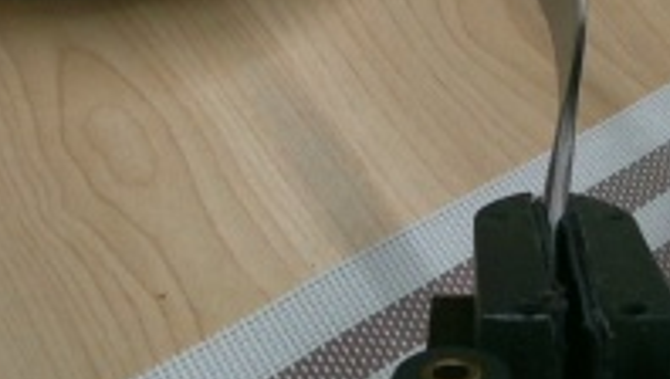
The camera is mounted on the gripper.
Which is nearer to the camera, would you say: point (292, 21) or the striped placemat @ (282, 350)? striped placemat @ (282, 350)
Which is nearer to the camera, would you say: point (441, 208) or point (265, 8)? point (441, 208)
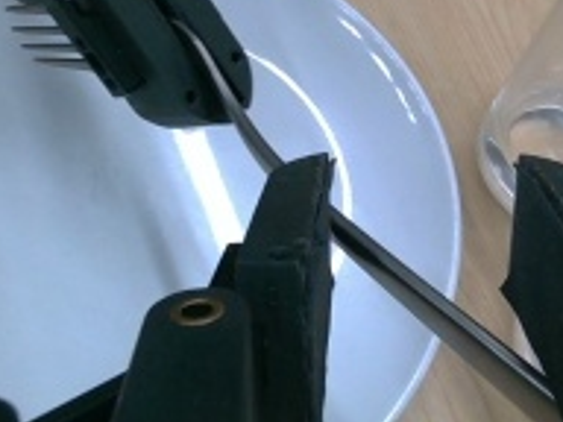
Which is nearer to the camera, would you say: point (488, 156) or the fork @ (233, 115)? fork @ (233, 115)
Which is nearer to the camera, would you say: point (388, 27) or point (107, 338)? point (107, 338)
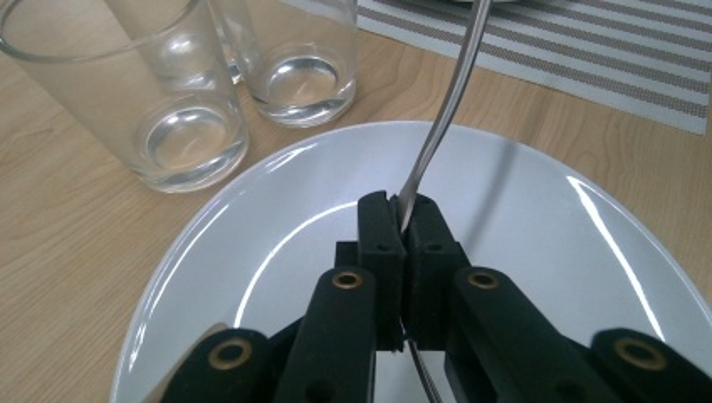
Which is nearer to the camera, would you say: the plate @ (588, 252) or the striped mat @ (588, 57)? plate
Which is nearer to the camera, would you say: point (237, 338) or point (284, 219)? point (237, 338)
